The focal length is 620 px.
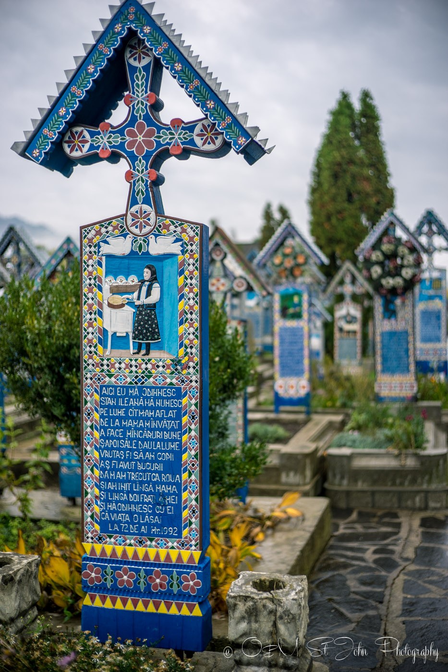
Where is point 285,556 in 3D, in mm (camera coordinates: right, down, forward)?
(541, 1926, 5453)

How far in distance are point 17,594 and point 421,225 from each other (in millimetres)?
13207

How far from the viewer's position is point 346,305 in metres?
19.4

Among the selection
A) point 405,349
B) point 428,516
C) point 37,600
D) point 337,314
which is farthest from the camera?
point 337,314

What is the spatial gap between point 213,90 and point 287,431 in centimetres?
791

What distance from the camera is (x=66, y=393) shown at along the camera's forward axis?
17.0ft

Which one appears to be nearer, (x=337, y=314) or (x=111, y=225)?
(x=111, y=225)

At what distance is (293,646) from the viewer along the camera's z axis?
327cm

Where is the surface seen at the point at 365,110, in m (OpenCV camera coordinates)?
(5.92, -9.46, 26.22)

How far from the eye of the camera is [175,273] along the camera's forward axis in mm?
3979

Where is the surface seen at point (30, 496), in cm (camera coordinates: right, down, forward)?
(-229, 189, 739)

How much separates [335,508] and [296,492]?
106 centimetres

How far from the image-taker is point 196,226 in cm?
395

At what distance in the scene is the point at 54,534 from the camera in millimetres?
5898

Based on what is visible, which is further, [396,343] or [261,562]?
[396,343]

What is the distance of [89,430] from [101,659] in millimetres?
1383

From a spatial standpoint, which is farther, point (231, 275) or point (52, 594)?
point (231, 275)

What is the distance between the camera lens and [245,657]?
3312 millimetres

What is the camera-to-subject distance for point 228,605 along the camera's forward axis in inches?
134

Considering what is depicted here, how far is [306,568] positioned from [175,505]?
2423 mm

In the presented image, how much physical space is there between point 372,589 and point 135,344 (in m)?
3.28

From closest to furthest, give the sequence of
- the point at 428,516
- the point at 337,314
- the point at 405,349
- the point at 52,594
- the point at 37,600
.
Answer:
1. the point at 37,600
2. the point at 52,594
3. the point at 428,516
4. the point at 405,349
5. the point at 337,314

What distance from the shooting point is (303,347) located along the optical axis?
12.9m
